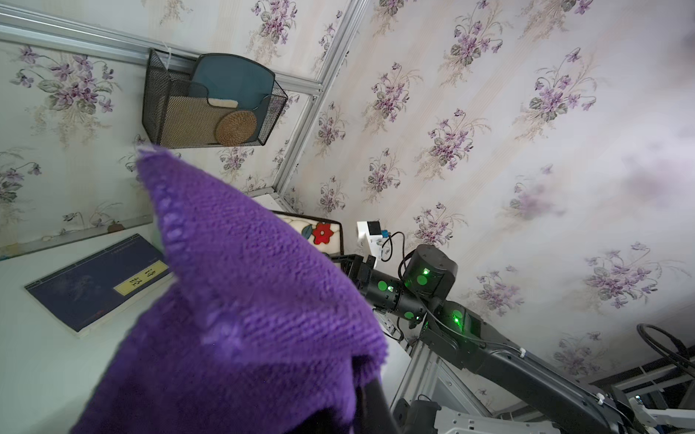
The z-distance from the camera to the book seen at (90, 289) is 0.462 meters.
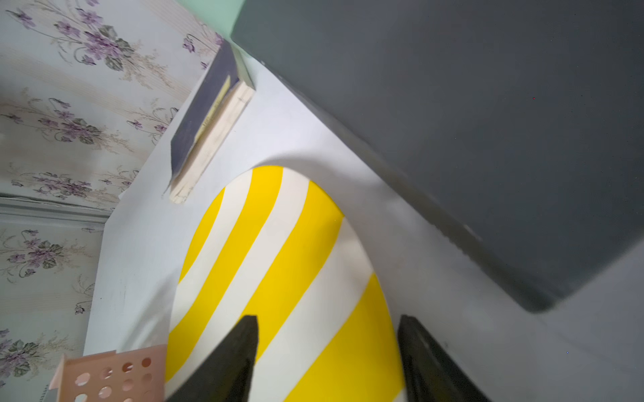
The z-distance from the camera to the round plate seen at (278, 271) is 0.158 meters.
